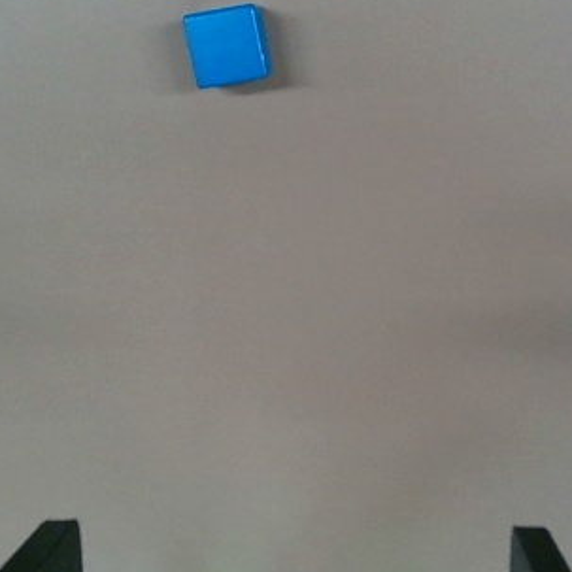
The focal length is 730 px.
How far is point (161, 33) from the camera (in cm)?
53.8
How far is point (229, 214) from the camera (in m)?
0.584
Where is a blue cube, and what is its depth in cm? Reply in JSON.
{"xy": [227, 38], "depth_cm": 49.7}
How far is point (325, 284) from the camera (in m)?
0.606
